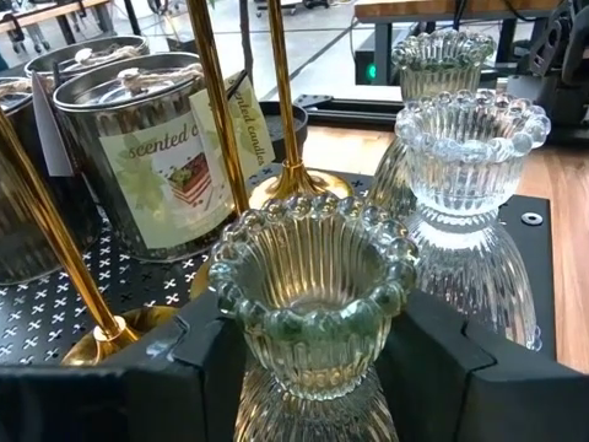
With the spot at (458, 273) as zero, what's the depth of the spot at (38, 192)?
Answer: -0.038 m
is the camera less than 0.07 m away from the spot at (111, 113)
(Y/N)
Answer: N
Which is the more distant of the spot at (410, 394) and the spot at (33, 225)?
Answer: the spot at (33, 225)
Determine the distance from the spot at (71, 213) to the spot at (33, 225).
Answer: 0.023 m
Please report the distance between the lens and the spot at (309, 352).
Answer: 0.077 m
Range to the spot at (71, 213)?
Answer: 0.230 m
